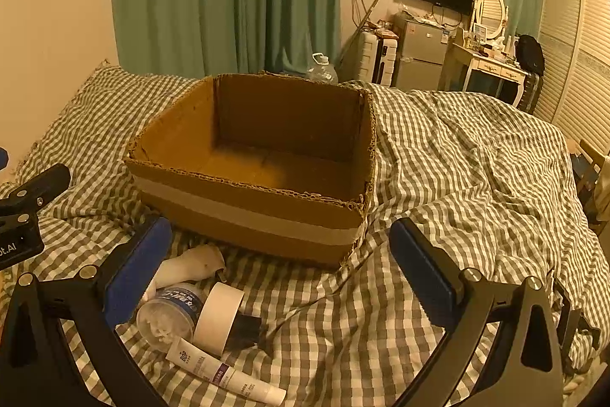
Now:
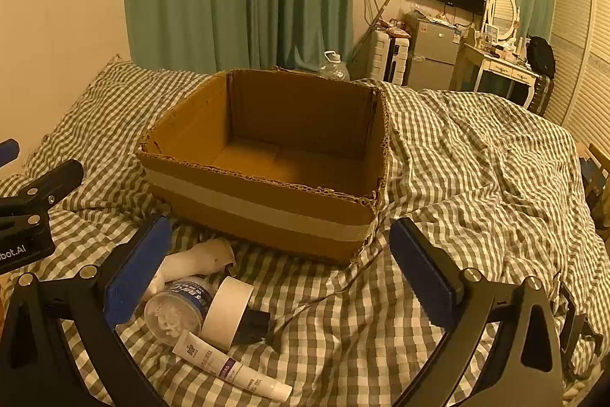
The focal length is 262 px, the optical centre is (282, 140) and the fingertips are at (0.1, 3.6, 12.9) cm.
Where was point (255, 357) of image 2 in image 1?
[248, 361]
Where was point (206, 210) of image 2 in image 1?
[194, 216]
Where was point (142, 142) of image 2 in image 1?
[130, 149]
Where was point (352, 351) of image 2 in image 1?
[345, 354]
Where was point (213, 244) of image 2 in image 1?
[203, 250]
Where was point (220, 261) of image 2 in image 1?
[210, 267]
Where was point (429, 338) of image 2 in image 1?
[422, 339]
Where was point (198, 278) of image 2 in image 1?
[188, 284]
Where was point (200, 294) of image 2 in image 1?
[191, 300]
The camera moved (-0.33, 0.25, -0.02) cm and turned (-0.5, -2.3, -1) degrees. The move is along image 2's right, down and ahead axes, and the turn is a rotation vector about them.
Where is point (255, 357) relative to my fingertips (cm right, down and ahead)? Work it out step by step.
Same point in image 1: (248, 361)
Lens distortion: too large to triangulate
Depth by eye ≈ 18.5 cm
Right of the camera ≈ -2.6 cm
Down from the camera ≈ 20.5 cm
From the fingertips = (right, down, depth) - fingertips = (-2.6, 20.5, 18.5) - (0.1, 3.6, 12.9) = (-2.7, 16.9, 5.6) cm
Between the fingers? no
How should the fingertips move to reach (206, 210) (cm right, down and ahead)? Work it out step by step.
Same point in image 1: (194, 216)
Lens distortion: small
With the camera's turn undone = (194, 216) rotated by (0.5, 2.3, 1) degrees = (204, 211)
Parallax in x = 204 - 206 = -2 px, too small to triangulate
Depth by eye ≈ 28.4 cm
Right of the camera ≈ -8.7 cm
Down from the camera ≈ 8.0 cm
From the fingertips = (right, down, depth) - fingertips = (-8.7, 8.0, 28.4) - (0.1, 3.6, 12.9) = (-8.8, 4.4, 15.5) cm
Between the fingers? no
